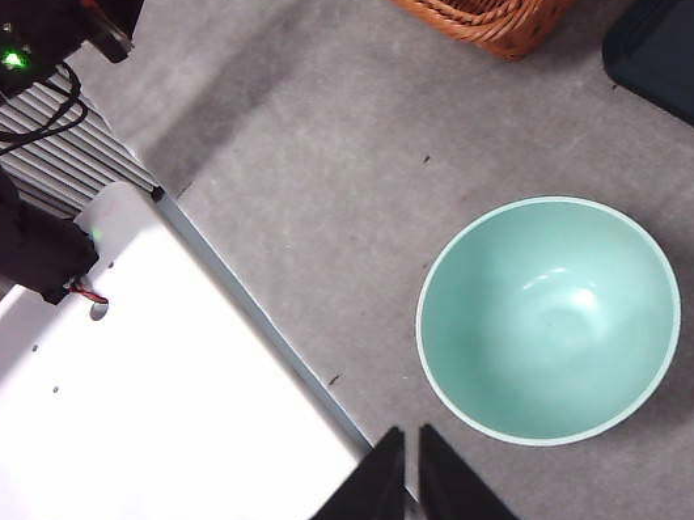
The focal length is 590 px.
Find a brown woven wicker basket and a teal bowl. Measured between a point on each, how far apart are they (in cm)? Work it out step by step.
Brown woven wicker basket: pixel (507, 22), depth ≈ 32.7 cm
Teal bowl: pixel (547, 317), depth ≈ 32.7 cm
Offset across the image ≈ 16.4 cm
Depth offset = 32.7 - 32.7 = 0.0 cm
Total distance = sqrt(offset across the image^2 + depth offset^2) = sqrt(16.4^2 + 0.0^2) = 16.4 cm
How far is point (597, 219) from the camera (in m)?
0.29
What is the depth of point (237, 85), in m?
0.49
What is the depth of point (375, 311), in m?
0.37
